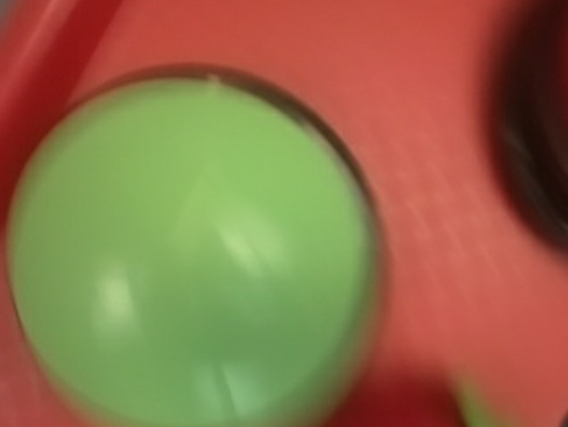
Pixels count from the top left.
distance from camera to the surface at (434, 327) (m)? 0.153 metres.
What's the distance from my viewpoint to the surface at (427, 73) (m)? 0.155 metres.
Estimate the distance between the camera and the surface at (83, 59). (in m) 0.154 metres.
How far apart, point to point, are the surface at (427, 73) and the surface at (119, 13) (m)? 0.081 metres.
Need depth of the surface at (413, 173) from the camera. (in m) 0.154 metres.
is the surface at (119, 13) closer than 0.062 metres to the camera
True or false? False.
What's the distance from my viewpoint to the surface at (505, 369) (m)? 0.153 metres.
What distance separates the surface at (519, 267) from the camera (m)? 0.154 metres.
